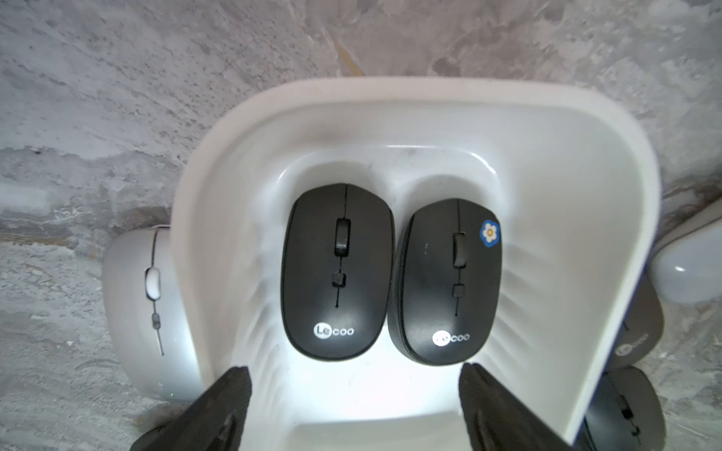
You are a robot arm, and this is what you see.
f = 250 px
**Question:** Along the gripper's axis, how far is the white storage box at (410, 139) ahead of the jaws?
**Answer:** 7.5 cm

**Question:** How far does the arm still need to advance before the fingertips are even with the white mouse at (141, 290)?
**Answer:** 3.8 cm

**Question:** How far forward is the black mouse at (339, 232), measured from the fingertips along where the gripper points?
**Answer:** 4.8 cm

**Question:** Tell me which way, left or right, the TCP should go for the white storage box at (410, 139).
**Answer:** Right

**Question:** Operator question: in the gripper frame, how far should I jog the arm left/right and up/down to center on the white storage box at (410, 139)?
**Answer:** 2.9 cm right; 6.8 cm up

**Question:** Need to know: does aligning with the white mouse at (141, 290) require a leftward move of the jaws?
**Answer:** Yes

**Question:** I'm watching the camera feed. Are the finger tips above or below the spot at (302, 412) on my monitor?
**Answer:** Above

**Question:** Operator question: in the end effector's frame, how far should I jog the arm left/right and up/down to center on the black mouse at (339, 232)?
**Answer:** 0.7 cm left; 3.1 cm up

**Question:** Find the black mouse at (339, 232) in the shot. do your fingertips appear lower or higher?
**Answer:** Lower

